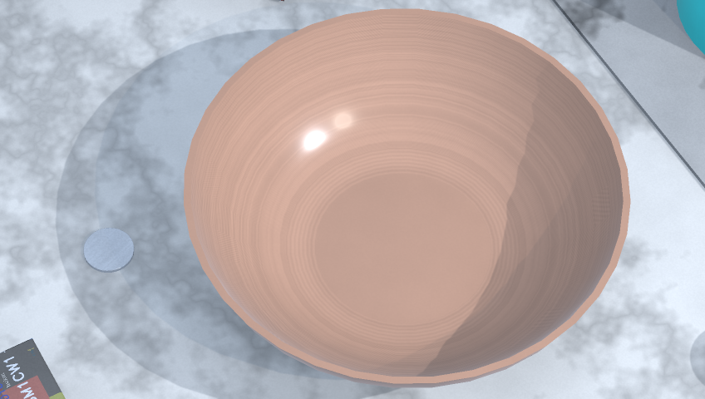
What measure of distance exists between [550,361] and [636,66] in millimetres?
156

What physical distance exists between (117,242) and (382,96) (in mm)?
131

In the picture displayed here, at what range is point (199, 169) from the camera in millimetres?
955

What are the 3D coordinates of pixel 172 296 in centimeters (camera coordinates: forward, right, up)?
(97.5, -7.6, -4.1)

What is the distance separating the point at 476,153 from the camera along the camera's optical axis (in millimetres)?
1006

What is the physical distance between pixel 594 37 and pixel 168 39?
0.633ft

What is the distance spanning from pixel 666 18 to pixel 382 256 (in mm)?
184

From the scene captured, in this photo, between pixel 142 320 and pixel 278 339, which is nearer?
pixel 278 339

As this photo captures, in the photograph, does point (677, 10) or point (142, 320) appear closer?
point (142, 320)

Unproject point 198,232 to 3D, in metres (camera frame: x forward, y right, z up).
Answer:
(0.935, -0.062, -0.013)

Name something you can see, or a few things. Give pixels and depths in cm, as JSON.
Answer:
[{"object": "bowl", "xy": [406, 197], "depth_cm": 99.9}]

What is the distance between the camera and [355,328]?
962 millimetres

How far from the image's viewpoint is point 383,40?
100.1 cm

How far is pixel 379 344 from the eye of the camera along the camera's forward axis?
0.958m

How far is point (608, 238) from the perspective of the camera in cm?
94.6

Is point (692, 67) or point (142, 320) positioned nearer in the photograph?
point (142, 320)

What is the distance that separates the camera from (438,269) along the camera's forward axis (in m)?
0.980

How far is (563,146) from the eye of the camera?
3.233 feet
